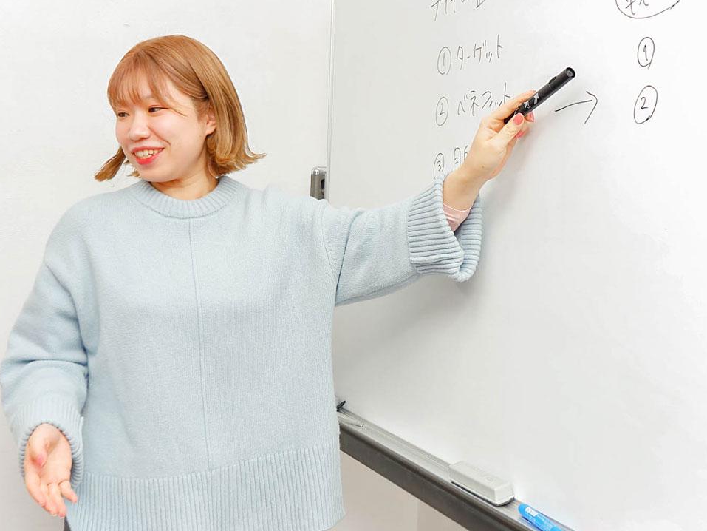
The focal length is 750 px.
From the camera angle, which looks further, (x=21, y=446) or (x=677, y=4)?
(x=21, y=446)

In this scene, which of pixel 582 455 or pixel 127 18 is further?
pixel 127 18

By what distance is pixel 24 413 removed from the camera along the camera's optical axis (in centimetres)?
95

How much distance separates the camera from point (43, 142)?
1.43 m

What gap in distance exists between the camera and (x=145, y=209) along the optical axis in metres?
1.06

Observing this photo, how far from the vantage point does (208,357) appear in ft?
3.38

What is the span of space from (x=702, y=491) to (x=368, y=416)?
63 centimetres

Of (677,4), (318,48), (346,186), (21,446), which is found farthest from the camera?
(318,48)

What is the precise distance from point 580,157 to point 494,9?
0.26 meters

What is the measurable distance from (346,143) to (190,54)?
38cm

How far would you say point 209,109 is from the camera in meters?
1.06

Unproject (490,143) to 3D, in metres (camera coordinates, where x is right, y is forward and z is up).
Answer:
(0.17, 0.91, 0.15)

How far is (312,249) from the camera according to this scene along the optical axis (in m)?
1.06

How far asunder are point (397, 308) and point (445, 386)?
0.16 meters

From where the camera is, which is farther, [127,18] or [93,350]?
[127,18]

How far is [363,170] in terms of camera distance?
1290mm

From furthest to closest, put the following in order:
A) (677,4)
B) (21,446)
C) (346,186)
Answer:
1. (346,186)
2. (21,446)
3. (677,4)

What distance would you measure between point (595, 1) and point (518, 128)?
0.55 feet

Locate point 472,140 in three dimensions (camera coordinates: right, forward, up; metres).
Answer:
(0.16, 1.02, 0.17)

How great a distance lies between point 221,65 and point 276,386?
458mm

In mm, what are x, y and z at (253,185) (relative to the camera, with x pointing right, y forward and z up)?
(-216, 1618, 171)

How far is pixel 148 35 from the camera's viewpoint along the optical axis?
4.89ft

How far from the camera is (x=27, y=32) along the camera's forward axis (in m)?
1.39
